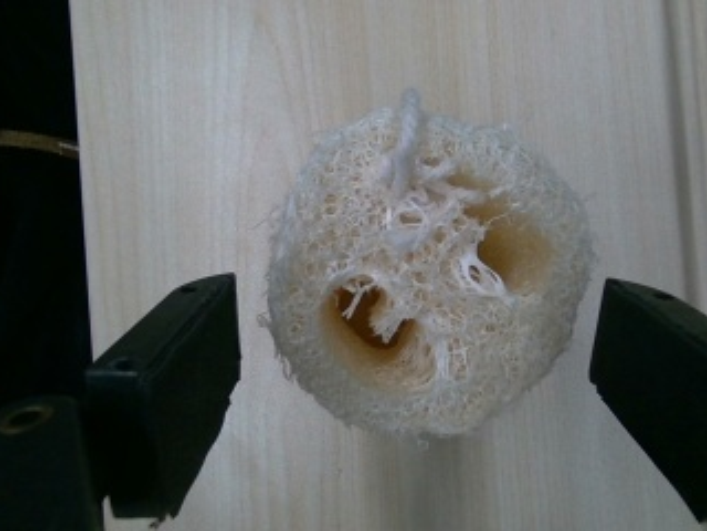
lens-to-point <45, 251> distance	0.280 metres.
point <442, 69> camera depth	0.165 metres.
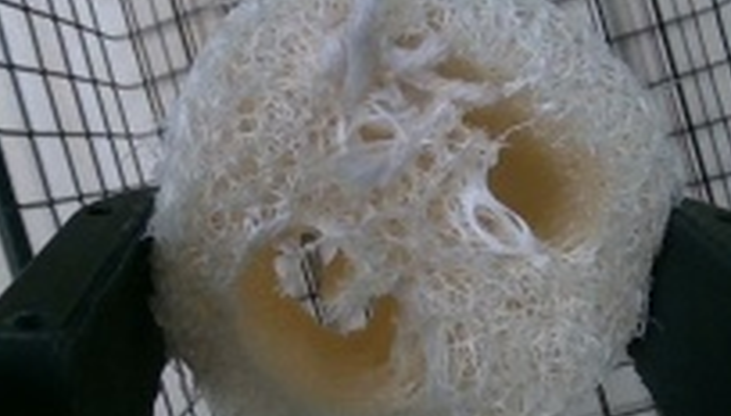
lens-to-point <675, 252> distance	0.087 metres.
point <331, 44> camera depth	0.072 metres.
